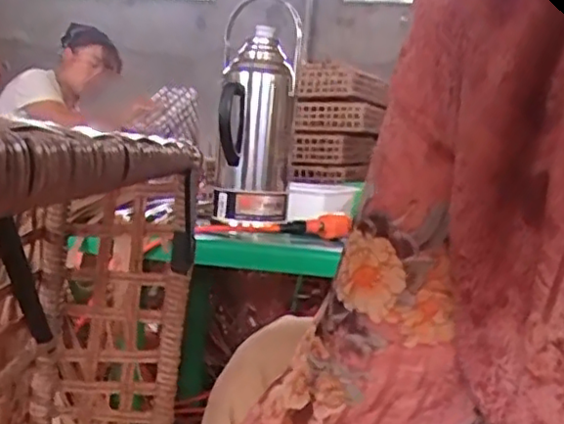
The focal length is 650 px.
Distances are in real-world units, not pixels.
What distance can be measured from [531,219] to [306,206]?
1128mm

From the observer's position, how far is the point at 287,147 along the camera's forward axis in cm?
134.4

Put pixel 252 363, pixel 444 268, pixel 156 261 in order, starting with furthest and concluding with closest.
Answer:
pixel 156 261 → pixel 252 363 → pixel 444 268

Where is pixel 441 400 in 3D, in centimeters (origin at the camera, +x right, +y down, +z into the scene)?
(6.9, 8.2, 28.6)

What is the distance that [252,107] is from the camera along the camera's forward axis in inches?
51.31

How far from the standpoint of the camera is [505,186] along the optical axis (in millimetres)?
230

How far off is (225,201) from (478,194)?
1.07m

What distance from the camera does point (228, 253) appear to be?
1.08 metres

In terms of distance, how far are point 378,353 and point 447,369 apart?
0.03 meters

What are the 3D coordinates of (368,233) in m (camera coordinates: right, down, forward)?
(0.038, 0.009, 0.286)

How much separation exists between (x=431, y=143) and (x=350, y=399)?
117mm

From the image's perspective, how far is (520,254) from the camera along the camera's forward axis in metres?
0.24

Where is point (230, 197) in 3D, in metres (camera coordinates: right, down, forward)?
(-0.102, -0.029, 1.291)

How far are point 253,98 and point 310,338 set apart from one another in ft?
3.37

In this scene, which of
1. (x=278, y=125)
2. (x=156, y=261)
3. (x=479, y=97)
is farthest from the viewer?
(x=278, y=125)

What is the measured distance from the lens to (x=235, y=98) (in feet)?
4.20

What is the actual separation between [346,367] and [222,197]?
1003 mm

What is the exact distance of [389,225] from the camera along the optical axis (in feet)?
0.91

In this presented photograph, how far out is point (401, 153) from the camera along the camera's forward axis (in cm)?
27.7

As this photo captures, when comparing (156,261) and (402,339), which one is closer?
(402,339)

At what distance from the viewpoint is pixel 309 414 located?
298mm

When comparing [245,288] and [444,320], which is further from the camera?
[245,288]
